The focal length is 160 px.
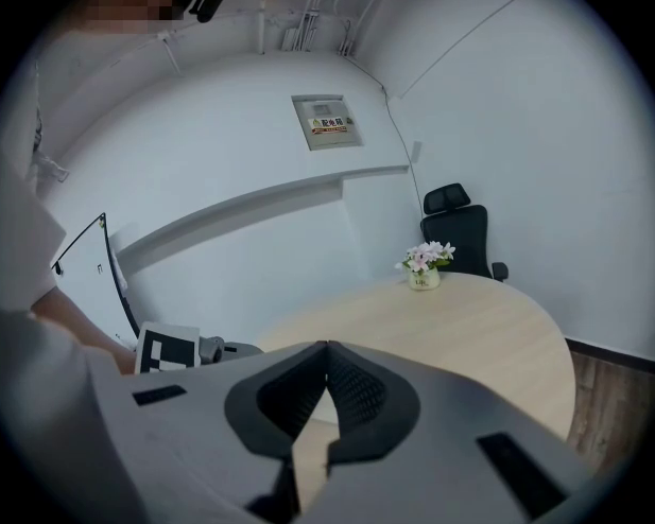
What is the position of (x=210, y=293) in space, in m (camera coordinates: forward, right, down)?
(0.947, -0.803, 0.215)

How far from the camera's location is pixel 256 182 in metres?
0.884

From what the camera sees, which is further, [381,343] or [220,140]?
[220,140]

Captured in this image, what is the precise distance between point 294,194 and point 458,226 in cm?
122.4

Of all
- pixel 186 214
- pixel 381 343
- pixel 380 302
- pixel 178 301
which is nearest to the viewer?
pixel 381 343

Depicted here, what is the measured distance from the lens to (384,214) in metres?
1.200

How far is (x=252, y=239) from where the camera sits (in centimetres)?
102.9

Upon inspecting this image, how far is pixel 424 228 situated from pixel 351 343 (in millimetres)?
1184

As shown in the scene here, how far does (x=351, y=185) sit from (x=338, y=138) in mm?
407

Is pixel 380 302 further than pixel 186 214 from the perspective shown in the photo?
No

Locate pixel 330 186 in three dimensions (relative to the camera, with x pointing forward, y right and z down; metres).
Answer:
(1.183, 0.025, -0.594)

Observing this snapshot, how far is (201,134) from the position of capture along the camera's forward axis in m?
0.753

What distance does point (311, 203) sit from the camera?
3.755 feet

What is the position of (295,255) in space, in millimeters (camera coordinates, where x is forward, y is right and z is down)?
(1115, -225, -49)

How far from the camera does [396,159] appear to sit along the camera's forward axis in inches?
45.82

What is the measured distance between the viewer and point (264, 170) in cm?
89.7

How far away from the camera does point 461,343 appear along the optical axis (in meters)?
0.278

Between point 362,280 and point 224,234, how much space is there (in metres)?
1.079

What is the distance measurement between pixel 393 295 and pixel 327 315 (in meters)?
0.291

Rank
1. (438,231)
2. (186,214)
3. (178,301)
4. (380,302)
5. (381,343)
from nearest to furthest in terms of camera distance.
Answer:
(381,343)
(380,302)
(186,214)
(178,301)
(438,231)

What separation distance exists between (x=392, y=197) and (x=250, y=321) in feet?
4.748

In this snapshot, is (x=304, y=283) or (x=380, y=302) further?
(x=304, y=283)

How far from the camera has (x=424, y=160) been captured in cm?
109.8
